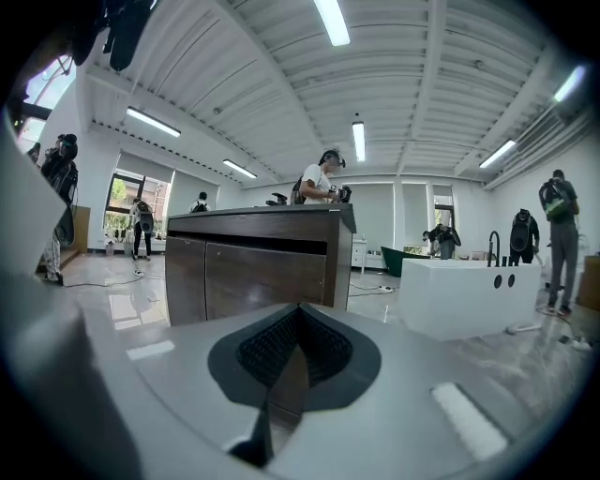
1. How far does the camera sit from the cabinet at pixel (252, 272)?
roughly 0.30 meters
